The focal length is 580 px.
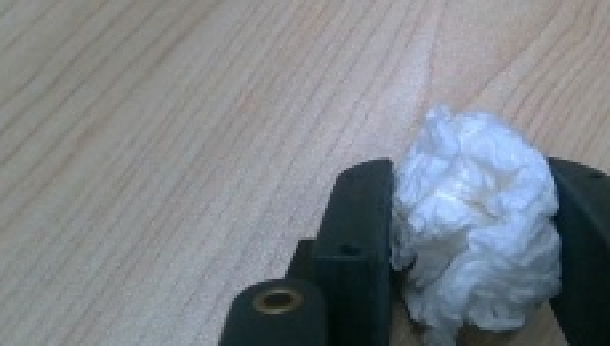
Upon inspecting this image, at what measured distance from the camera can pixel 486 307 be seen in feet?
0.27

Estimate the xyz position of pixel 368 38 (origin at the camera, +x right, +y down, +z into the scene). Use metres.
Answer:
(0.015, -0.030, 0.128)

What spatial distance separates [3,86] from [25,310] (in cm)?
4.8

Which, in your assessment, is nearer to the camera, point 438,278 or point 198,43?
point 438,278

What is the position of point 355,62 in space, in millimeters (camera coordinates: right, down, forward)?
(11, -24, 127)

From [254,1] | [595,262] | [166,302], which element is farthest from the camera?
[254,1]

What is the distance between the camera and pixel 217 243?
116 mm

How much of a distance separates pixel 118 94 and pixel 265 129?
3.2 centimetres

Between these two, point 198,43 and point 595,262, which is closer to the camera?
point 595,262

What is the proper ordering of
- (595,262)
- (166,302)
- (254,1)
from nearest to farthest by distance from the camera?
(595,262)
(166,302)
(254,1)

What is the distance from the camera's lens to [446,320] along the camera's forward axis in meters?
0.08

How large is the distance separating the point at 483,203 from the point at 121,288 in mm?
70

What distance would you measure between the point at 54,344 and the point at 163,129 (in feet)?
0.15

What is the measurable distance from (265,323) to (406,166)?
0.04m

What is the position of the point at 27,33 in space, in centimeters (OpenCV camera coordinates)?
(-5.9, -3.0, 13.7)

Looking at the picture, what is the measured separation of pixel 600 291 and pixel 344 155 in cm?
6.2

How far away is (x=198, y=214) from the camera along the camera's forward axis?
0.389 feet

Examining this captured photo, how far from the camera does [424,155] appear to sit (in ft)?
0.30

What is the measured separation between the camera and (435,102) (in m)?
0.12

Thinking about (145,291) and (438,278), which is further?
(145,291)

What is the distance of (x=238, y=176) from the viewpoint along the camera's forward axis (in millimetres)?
120

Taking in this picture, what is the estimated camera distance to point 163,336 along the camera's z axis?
0.365 ft

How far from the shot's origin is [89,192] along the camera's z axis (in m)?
0.12
